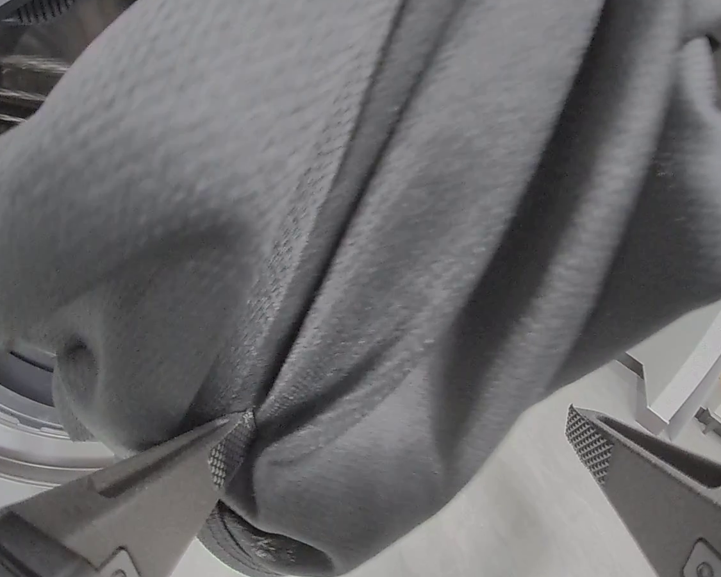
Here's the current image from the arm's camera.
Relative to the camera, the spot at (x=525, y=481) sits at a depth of 772 millimeters.
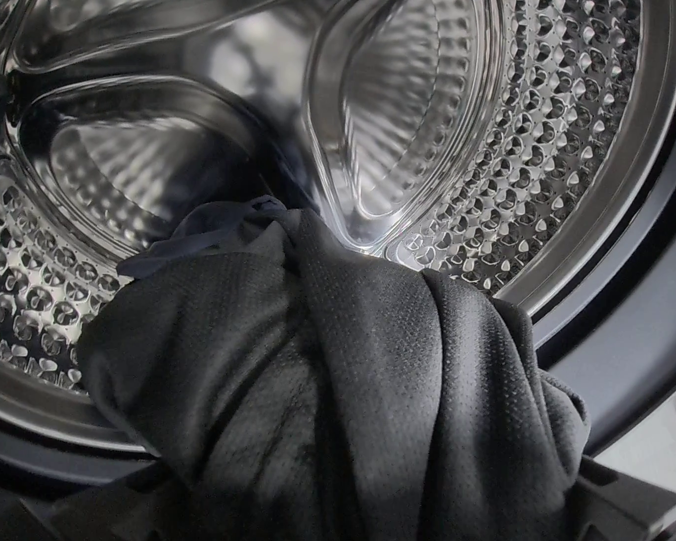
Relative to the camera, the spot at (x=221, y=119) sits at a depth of 194 millimeters.
